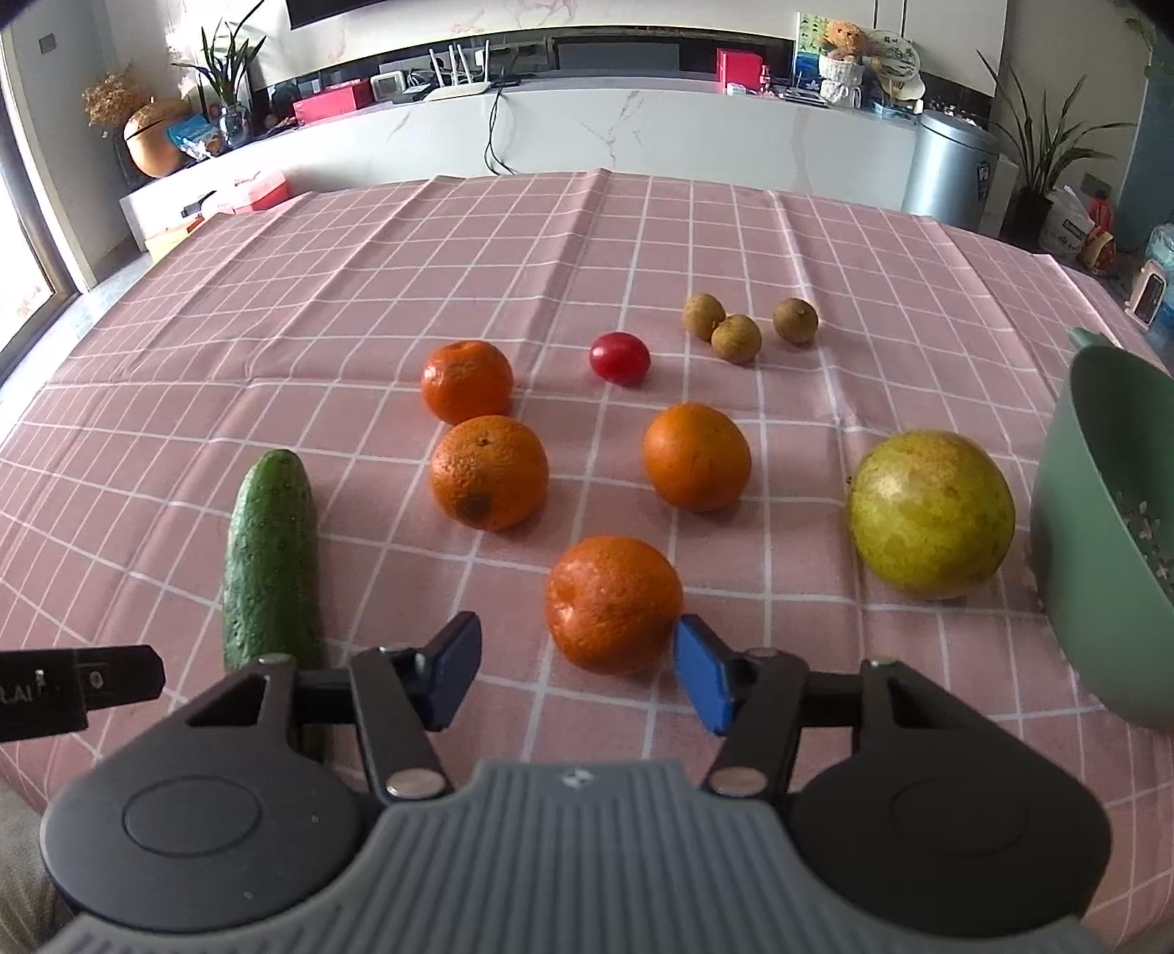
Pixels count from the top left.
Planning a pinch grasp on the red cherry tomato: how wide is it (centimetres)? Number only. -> 3.0
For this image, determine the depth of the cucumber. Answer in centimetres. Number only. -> 18.5
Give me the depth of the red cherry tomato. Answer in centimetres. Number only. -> 26.6
